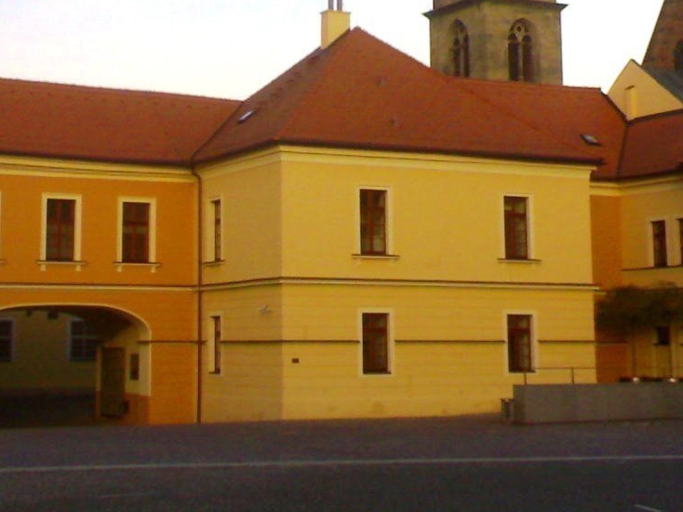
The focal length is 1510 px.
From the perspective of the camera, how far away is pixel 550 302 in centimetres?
4160

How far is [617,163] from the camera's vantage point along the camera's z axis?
48.8 m

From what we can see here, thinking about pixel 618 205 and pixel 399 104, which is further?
pixel 618 205

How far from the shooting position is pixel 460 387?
1559 inches

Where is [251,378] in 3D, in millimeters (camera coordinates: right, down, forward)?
(-2314, 3125, 38866)

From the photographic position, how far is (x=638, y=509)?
17298mm

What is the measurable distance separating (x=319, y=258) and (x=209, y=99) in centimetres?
1023

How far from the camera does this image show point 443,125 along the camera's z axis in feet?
134

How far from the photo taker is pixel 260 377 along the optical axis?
3840cm

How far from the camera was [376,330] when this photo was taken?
39013 mm

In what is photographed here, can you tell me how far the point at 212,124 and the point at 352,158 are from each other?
7792 mm

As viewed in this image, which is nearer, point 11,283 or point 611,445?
point 611,445

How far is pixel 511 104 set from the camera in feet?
162

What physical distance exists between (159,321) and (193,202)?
3581mm

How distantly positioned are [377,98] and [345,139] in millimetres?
2447

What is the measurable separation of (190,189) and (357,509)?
26244 millimetres

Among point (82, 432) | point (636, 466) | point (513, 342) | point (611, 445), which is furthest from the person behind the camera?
point (513, 342)

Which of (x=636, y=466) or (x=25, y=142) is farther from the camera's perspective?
(x=25, y=142)

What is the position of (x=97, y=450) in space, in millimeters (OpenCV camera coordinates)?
(-4429, 3516, 27538)

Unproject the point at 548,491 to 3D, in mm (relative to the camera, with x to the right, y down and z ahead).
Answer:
(2615, 2969, 19436)

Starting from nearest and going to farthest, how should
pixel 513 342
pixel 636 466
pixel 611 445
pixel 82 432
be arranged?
pixel 636 466 < pixel 611 445 < pixel 82 432 < pixel 513 342

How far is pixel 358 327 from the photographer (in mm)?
38461

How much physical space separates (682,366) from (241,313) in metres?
14.0
